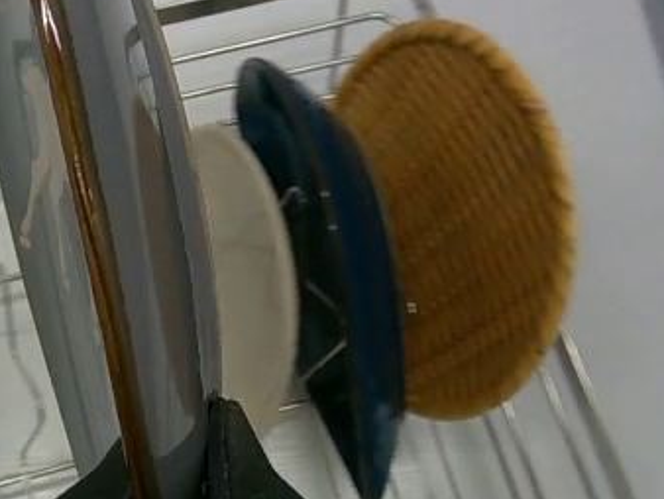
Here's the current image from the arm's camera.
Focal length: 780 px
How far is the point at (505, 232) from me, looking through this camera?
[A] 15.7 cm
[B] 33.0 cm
B
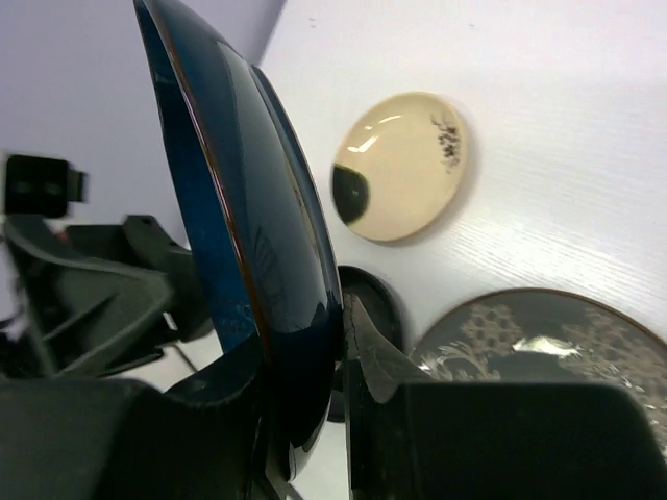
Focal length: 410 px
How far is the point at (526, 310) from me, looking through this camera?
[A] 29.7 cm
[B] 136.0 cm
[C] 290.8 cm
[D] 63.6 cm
A
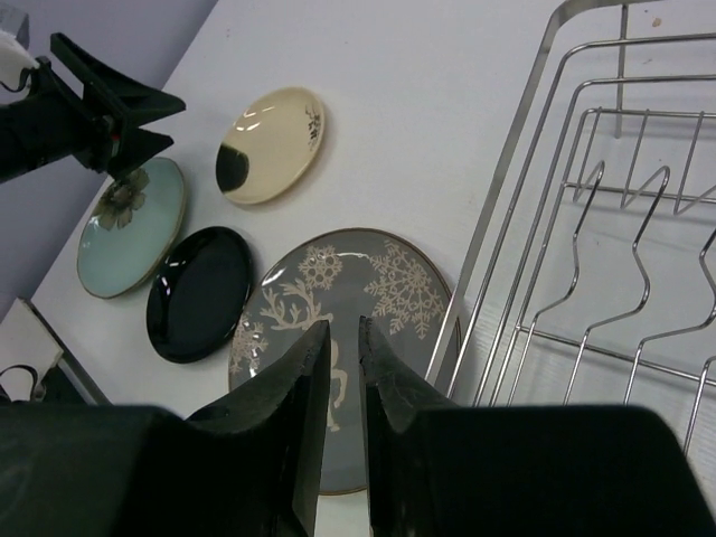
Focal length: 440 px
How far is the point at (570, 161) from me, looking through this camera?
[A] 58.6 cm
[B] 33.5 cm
B
